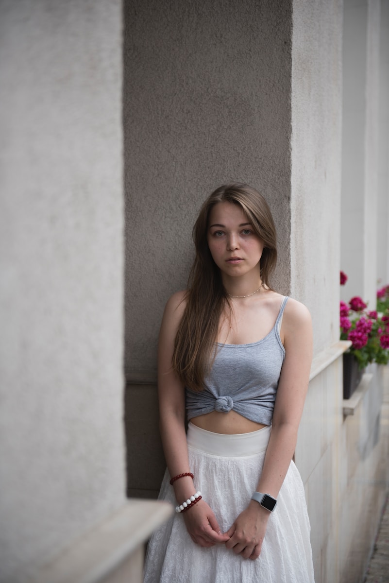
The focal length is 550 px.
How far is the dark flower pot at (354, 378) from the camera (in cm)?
435.9
